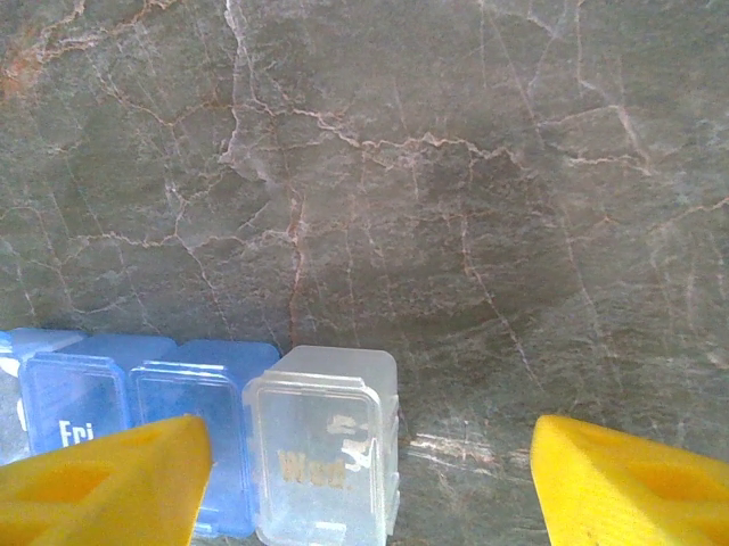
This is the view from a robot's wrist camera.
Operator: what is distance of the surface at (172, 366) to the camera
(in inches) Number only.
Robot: 3.7
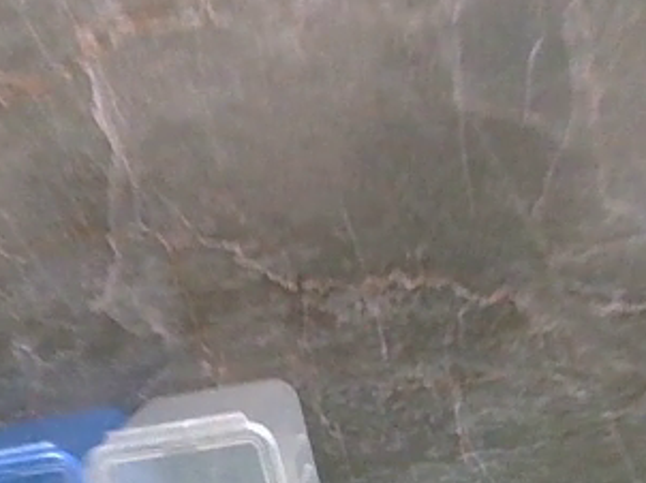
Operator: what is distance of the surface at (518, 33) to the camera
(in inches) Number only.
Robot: 4.6
